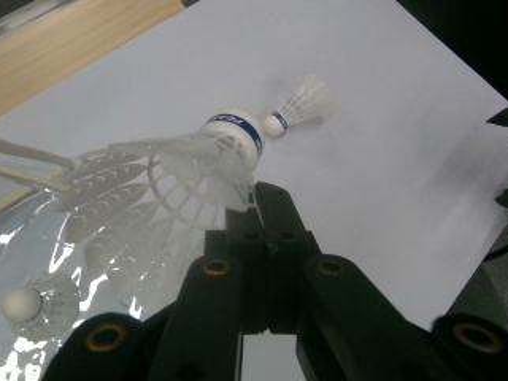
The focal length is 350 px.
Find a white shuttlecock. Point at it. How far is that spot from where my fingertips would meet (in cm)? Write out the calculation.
Where the fingertips would meet: pixel (250, 213), depth: about 11.4 cm
White shuttlecock: pixel (305, 105), depth: about 39.9 cm
Forward = object depth - fingertip depth = 39.9 - 11.4 = 28.5 cm
Right of the fingertips: about 8.8 cm
Down from the fingertips: about -10.6 cm
Total distance = sqrt(forward^2 + right^2 + down^2) = sqrt(28.5^2 + 8.8^2 + (-10.6)^2) = 31.7 cm
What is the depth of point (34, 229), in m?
0.342
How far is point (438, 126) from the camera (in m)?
0.475
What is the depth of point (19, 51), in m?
0.417
